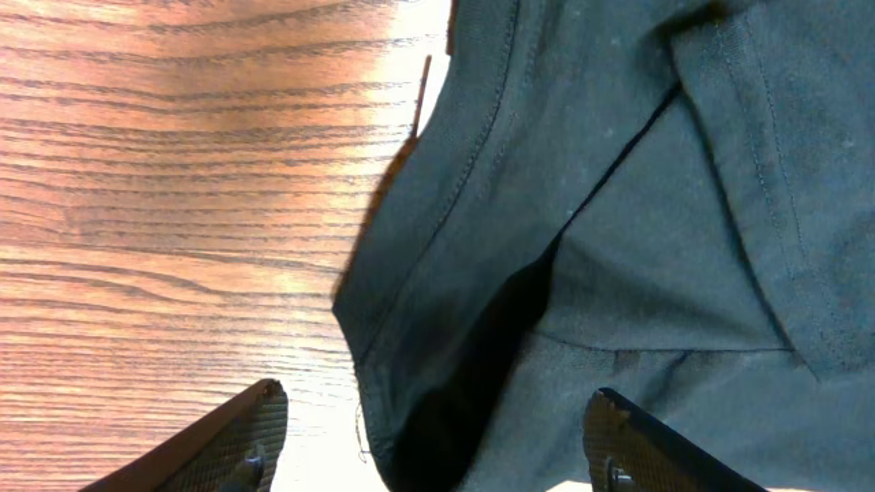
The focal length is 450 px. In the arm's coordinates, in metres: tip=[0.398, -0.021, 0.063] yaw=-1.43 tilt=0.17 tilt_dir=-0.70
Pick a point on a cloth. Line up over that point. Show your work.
Cloth: at (693, 301)
Going straight down, the gripper lands at: (413, 276)
Offset right in the picture ≈ 0.111 m
Offset up in the picture ≈ -0.015 m
Picture right, in the arm's axes = (cos(yaw), sin(yaw)) = (cos(-1.43), sin(-1.43)) = (0.140, -0.990)
Picture up, in the arm's axes = (-sin(yaw), cos(yaw)) = (0.990, 0.140)
Move = offset right · picture right + offset up · picture up = 0.111 · (0.140, -0.990) + (-0.015) · (0.990, 0.140) = (0.001, -0.112) m
Target = tip + move = (0.398, -0.021) + (0.001, -0.112) = (0.399, -0.133) m
Distance to move = √(0.001² + (-0.112)²) = 0.112 m
Already lined up (within 0.02 m)? 0.112 ≥ 0.02, so no
